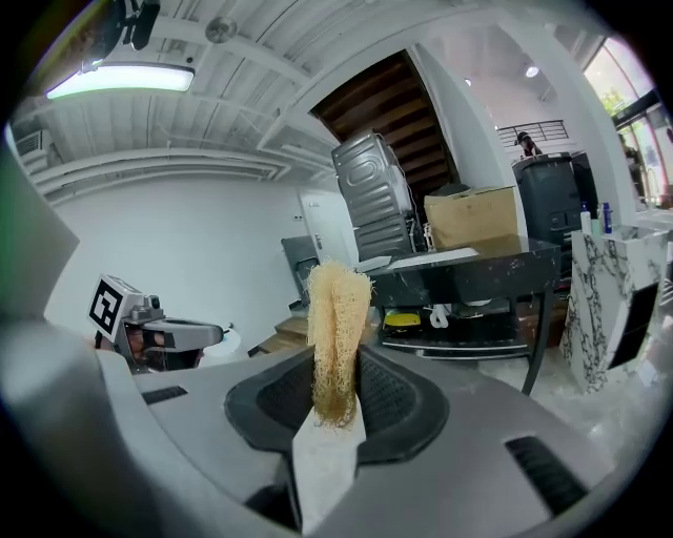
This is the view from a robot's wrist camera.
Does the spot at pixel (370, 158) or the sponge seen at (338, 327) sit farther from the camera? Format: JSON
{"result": "spot at pixel (370, 158)"}
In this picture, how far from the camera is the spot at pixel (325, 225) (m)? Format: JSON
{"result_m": 3.46}
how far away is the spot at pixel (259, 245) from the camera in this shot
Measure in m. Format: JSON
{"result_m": 2.23}
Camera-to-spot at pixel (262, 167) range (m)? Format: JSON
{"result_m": 2.10}
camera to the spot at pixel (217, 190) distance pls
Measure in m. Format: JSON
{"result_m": 1.79}
